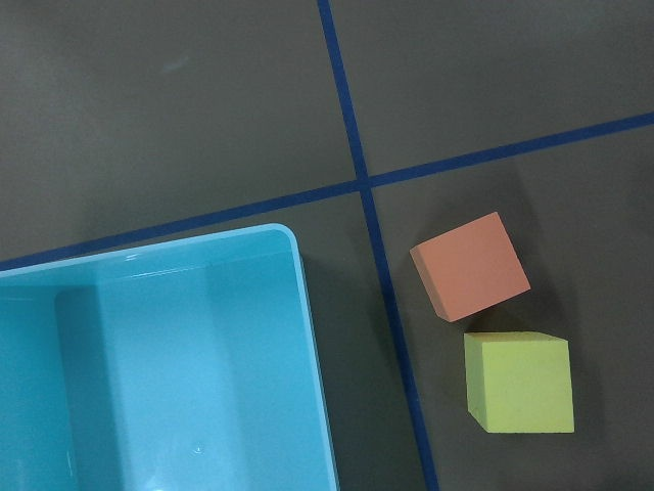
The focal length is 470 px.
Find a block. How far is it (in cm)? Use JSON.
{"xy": [518, 384], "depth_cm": 33.9}
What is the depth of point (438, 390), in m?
0.399
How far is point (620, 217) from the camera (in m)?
0.397
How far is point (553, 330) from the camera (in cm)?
39.5
